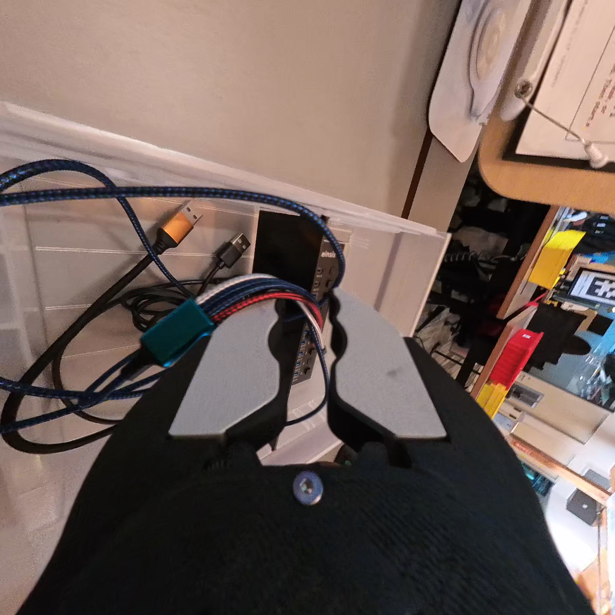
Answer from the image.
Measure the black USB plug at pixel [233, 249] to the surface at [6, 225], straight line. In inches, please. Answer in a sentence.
The distance of the black USB plug at pixel [233, 249] from the surface at [6, 225] is about 4.6 inches.

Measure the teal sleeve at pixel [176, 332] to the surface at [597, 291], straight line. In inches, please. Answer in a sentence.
The distance of the teal sleeve at pixel [176, 332] from the surface at [597, 291] is about 103.4 inches.

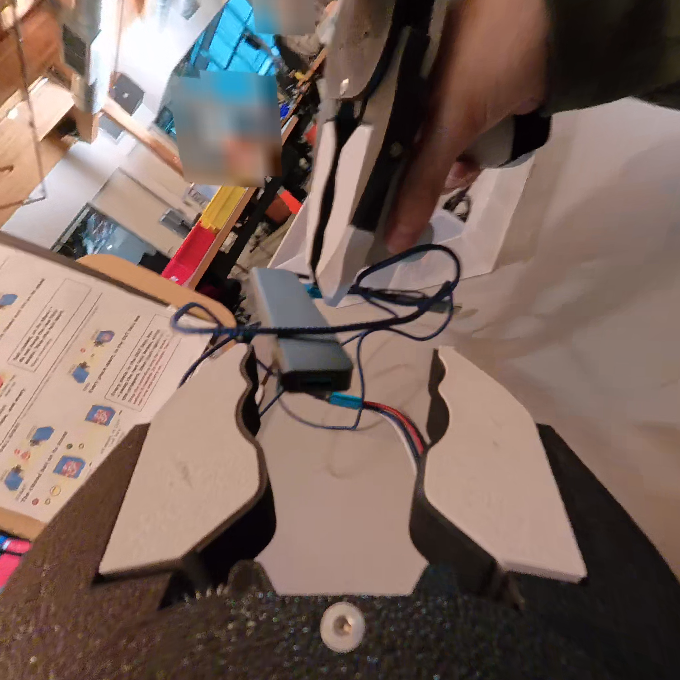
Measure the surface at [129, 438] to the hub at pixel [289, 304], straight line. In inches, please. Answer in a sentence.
The distance of the surface at [129, 438] from the hub at pixel [289, 304] is about 4.4 inches.

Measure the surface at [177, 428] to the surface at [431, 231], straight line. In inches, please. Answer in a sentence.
The distance of the surface at [177, 428] from the surface at [431, 231] is about 6.7 inches.

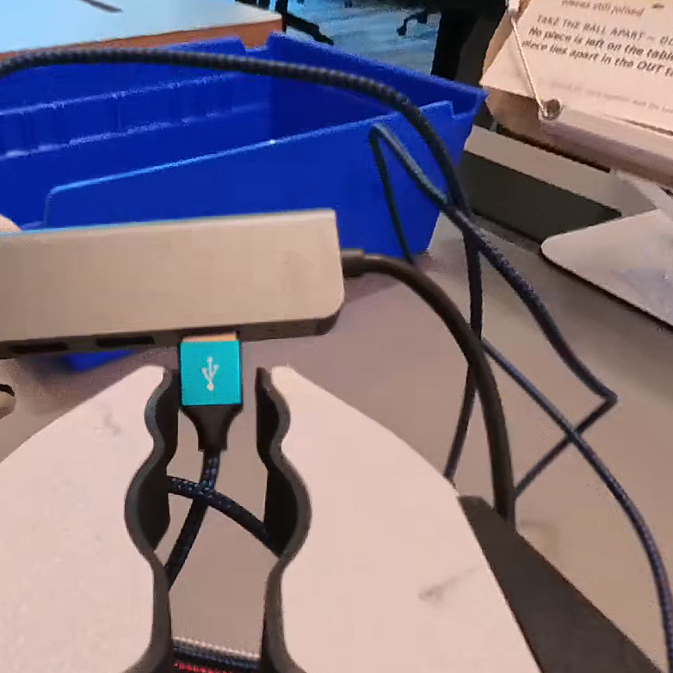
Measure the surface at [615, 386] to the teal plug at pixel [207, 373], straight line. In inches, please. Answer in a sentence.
The distance of the surface at [615, 386] from the teal plug at pixel [207, 373] is about 11.9 inches.

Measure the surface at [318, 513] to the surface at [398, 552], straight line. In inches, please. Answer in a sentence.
The distance of the surface at [318, 513] from the surface at [398, 552] is about 0.5 inches.

